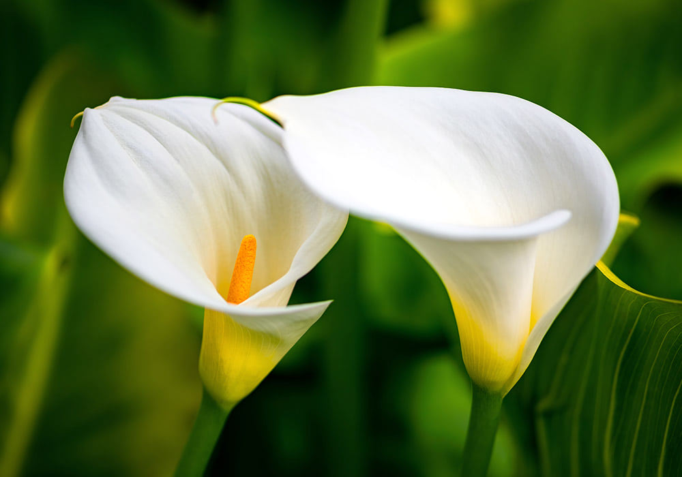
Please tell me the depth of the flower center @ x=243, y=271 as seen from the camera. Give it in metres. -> Approx. 0.365 m
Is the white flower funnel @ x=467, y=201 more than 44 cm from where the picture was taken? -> No
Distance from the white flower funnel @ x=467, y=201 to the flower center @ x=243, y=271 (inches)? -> Approx. 3.5 in
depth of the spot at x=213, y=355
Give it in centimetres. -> Approx. 35.3 cm
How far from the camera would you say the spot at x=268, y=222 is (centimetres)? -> Approx. 38.3 cm
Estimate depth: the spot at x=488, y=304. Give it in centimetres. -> Approx. 33.4 cm
